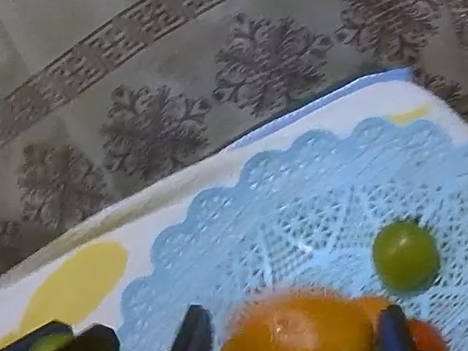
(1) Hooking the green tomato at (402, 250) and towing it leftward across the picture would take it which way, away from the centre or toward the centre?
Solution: toward the centre
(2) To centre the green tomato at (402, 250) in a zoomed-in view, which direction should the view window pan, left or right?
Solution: right
